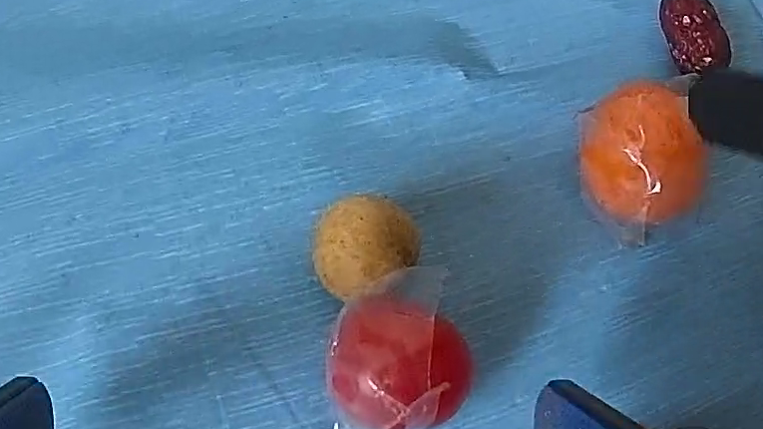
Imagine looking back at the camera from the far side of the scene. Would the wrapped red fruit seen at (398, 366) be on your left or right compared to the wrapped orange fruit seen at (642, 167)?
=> right
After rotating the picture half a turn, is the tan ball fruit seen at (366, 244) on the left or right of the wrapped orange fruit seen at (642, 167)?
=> right
